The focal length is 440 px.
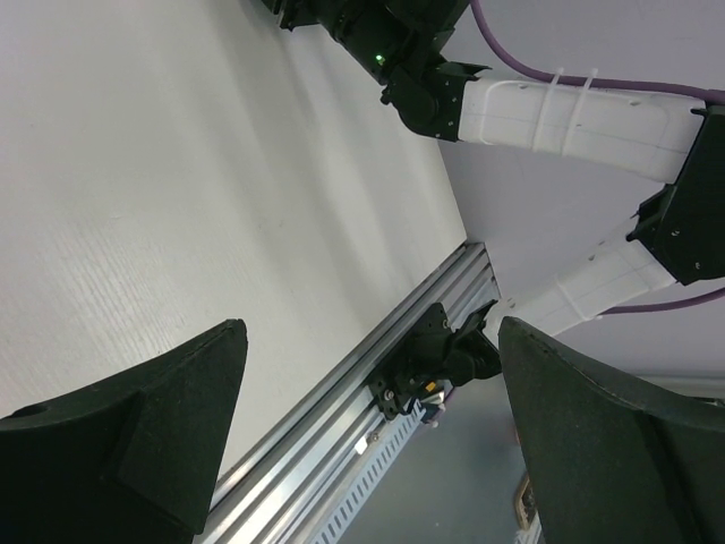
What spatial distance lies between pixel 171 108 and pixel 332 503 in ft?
1.410

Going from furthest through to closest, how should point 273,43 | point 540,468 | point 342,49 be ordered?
point 342,49 → point 273,43 → point 540,468

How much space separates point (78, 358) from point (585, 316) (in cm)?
43.9

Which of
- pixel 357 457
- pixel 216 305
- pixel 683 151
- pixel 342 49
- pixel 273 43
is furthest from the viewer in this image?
pixel 342 49

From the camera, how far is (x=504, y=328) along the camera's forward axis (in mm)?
142

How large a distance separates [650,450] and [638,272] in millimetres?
374

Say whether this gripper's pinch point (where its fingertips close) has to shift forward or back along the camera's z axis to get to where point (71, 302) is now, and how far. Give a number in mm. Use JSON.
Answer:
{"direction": "forward", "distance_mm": 164}

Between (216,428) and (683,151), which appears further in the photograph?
(683,151)

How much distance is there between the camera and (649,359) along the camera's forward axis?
79.7cm

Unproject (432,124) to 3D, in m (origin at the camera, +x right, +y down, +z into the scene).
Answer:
(0.059, -0.137, 0.408)

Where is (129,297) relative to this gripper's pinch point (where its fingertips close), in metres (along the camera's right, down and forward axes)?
(-0.188, 0.000, 0.195)

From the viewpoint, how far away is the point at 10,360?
0.283m

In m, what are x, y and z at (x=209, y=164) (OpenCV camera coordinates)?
(-0.148, -0.100, 0.409)

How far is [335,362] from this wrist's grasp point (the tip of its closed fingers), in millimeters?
375

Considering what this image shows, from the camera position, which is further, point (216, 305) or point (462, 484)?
point (462, 484)

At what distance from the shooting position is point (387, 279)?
603mm

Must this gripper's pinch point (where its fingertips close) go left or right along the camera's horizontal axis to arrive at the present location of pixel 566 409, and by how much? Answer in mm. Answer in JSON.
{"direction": "right", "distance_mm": 42}

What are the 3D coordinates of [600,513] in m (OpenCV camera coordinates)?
(0.043, 0.045, 0.081)

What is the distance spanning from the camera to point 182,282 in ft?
1.245

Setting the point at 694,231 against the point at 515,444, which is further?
the point at 515,444

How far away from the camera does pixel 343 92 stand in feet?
1.872

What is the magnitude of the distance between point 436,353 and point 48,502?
0.535 m

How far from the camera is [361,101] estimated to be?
1.965ft

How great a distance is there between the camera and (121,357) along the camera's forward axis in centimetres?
33.5

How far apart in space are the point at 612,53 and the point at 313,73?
16.25 inches

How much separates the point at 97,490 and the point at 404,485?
0.574 meters

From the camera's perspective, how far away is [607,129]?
341mm
